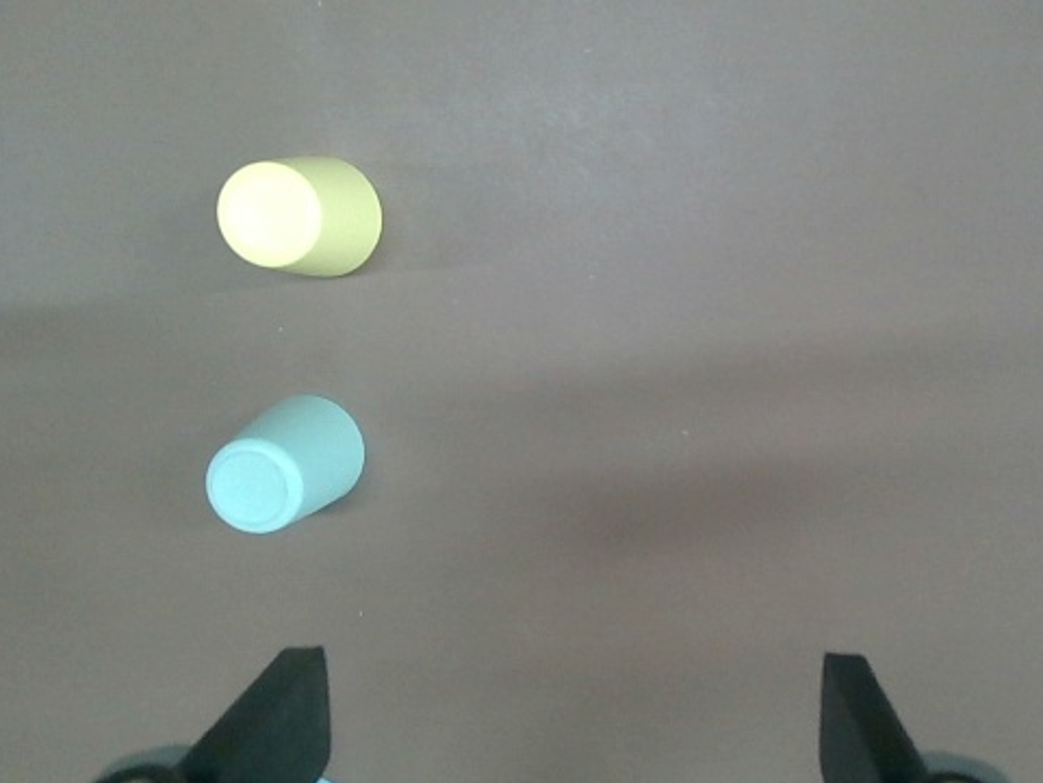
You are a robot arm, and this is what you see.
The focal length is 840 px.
**Question:** To move the yellow cup at (293, 213) toward the frame edge it is already nearest, should the wrist yaw left or right?
[A] right
[B] left
**Answer:** A

**Question:** Picture a shutter sliding up over the image from the bottom. Which gets covered first: the yellow cup at (293, 213) or the mint cup at (293, 460)?
[A] the yellow cup
[B] the mint cup
**Answer:** B

**Question:** Suppose the mint cup at (293, 460) gets nudged to the left in the picture; would it end up more centred?
[A] yes
[B] no
**Answer:** B

